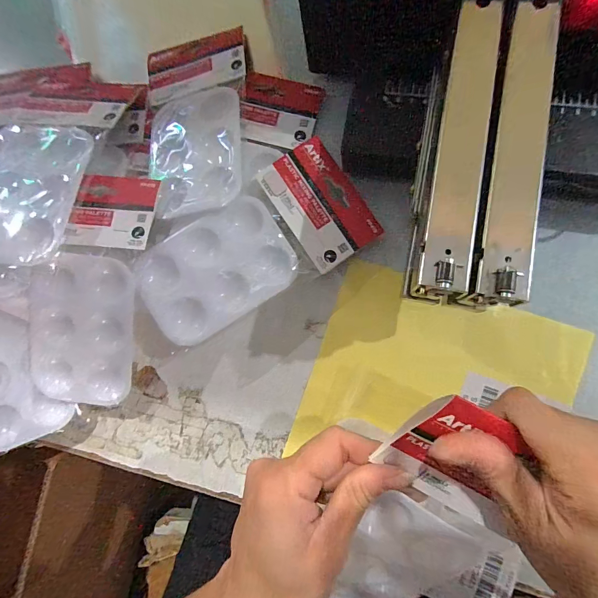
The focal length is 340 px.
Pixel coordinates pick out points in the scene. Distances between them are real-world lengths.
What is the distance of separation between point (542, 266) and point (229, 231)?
258 millimetres

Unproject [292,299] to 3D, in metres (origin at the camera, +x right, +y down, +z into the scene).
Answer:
(-0.005, 0.000, 0.305)

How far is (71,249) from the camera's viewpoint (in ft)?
0.872

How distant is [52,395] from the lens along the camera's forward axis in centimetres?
28.7

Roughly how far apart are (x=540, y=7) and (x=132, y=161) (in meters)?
0.316

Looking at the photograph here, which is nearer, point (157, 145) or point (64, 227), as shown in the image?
point (64, 227)

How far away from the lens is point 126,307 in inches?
10.82

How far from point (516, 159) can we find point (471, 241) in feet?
0.171

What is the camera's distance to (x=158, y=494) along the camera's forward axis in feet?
1.682

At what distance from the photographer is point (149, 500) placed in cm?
50.3

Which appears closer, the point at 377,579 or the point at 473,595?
the point at 377,579

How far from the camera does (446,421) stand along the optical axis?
153mm

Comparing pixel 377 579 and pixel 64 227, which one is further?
pixel 64 227

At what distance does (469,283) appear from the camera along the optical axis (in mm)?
176

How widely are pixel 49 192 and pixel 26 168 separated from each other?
0.114ft

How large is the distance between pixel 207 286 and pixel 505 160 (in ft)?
0.718

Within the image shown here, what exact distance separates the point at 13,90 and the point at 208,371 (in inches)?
12.56

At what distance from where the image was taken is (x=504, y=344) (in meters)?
0.279

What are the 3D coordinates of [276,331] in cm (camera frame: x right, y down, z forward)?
(-2.0, 3.0, 30.7)

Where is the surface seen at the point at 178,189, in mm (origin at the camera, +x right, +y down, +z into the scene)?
(-100, -90, 282)

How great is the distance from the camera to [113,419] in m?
0.318
